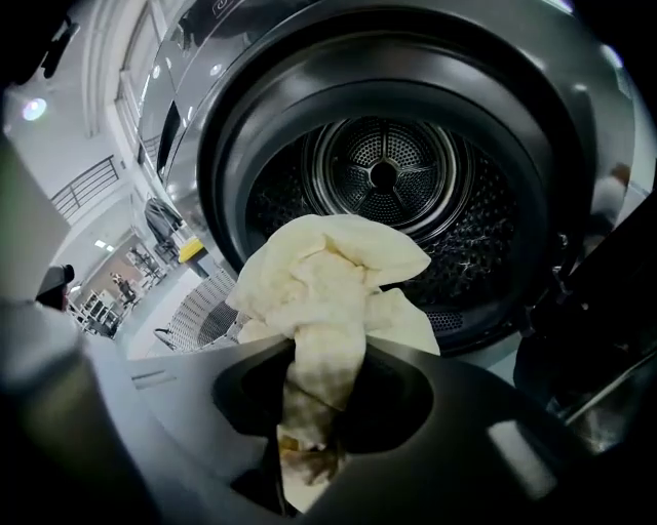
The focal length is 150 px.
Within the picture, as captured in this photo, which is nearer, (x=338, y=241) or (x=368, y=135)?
(x=338, y=241)

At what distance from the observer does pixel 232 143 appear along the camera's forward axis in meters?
0.12

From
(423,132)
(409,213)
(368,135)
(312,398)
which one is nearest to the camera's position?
(312,398)

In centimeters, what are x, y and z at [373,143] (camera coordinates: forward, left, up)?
(39.8, -14.9, 34.9)

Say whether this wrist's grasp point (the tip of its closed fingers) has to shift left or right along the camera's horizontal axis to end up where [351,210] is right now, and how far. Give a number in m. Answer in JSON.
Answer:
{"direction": "right", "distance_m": 0.111}

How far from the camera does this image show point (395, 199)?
489 mm

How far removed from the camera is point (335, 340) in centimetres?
8.5

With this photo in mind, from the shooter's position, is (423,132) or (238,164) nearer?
(238,164)

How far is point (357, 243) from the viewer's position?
0.346 feet

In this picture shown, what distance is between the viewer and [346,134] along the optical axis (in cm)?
39.9

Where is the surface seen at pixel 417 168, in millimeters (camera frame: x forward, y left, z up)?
(399, -288, 275)

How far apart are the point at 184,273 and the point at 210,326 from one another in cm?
252.5

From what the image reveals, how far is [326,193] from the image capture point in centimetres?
54.2

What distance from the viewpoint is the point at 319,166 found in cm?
47.5

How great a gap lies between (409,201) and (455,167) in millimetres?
182

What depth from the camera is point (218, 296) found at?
648 mm

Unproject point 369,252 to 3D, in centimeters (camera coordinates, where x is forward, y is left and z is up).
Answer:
(10.5, -3.1, 0.3)

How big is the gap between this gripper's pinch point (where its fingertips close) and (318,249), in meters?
0.06

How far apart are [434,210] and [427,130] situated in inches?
9.76

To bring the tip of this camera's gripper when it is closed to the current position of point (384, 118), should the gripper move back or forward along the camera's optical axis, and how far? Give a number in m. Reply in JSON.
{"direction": "forward", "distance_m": 0.219}

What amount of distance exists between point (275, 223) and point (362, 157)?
344 millimetres

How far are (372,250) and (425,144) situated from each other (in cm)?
46.8

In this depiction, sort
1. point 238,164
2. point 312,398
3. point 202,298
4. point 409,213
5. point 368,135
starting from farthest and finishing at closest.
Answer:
point 202,298 > point 409,213 > point 368,135 > point 238,164 > point 312,398

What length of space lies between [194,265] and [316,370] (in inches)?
33.15

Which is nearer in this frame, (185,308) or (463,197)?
(463,197)

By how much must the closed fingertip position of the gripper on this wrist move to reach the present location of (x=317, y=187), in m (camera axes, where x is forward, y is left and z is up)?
(0.412, 0.015, 0.302)

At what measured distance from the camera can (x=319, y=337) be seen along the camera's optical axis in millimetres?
86
